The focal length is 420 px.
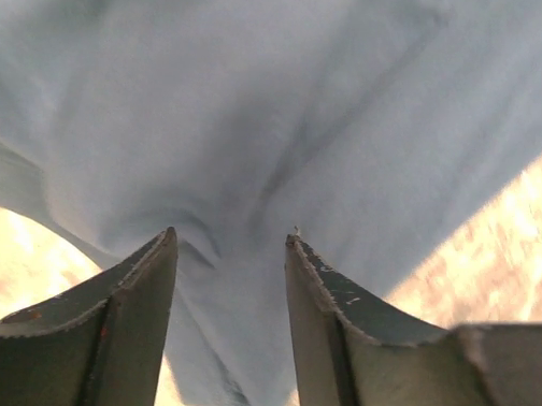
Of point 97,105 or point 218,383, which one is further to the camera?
point 218,383

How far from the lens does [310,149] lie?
22.5 centimetres

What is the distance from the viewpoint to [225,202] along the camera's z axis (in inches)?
8.74

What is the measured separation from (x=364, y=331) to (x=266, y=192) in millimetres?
158

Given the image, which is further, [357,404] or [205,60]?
[205,60]

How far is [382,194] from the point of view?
0.235m

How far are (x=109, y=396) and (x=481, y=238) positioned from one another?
229 millimetres

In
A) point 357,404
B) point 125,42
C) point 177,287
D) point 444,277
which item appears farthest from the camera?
point 444,277

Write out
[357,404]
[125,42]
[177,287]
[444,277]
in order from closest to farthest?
1. [357,404]
2. [125,42]
3. [177,287]
4. [444,277]

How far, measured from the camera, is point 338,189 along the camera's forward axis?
231 millimetres

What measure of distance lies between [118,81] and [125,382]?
6.19 inches

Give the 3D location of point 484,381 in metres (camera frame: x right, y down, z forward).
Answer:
(0.016, 0.014, 0.033)

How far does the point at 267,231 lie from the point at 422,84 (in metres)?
0.115

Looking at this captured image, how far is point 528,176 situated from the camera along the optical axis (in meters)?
0.249

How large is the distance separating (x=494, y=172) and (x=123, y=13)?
0.217 meters

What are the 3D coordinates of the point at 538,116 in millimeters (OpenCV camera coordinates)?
(150, -49, 243)

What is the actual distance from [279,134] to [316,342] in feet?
0.489

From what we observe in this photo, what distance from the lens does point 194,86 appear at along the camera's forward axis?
0.210 metres

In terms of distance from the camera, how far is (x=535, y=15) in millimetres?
233

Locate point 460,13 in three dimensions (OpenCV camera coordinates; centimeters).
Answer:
(10.1, -10.1, 22.6)

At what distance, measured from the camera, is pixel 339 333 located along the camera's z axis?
71 mm

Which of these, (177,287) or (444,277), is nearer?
(177,287)

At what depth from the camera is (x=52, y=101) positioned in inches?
7.86
